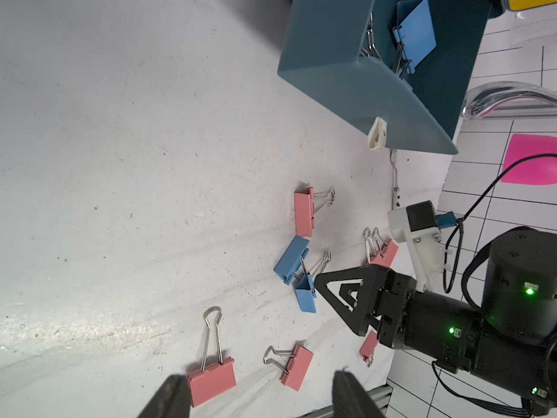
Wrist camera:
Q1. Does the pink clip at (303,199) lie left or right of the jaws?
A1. right

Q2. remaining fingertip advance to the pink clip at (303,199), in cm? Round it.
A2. ~25 centimeters

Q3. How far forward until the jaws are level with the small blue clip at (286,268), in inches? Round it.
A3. ~8 inches

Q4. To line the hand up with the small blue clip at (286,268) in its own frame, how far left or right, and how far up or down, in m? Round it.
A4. right 0.04 meters and down 0.11 meters

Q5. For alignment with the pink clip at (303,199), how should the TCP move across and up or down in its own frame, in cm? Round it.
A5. right 6 centimeters and down 4 centimeters

